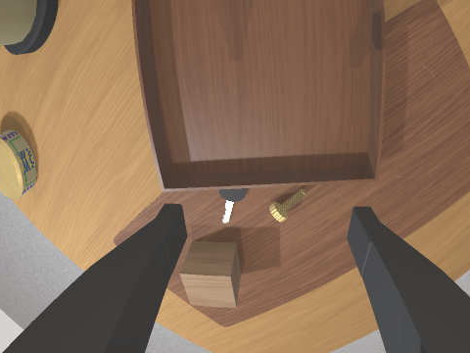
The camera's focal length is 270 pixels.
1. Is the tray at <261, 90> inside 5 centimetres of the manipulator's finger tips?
No
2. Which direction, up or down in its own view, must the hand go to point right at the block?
Down
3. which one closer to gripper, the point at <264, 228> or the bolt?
The bolt
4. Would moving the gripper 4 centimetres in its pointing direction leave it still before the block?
Yes
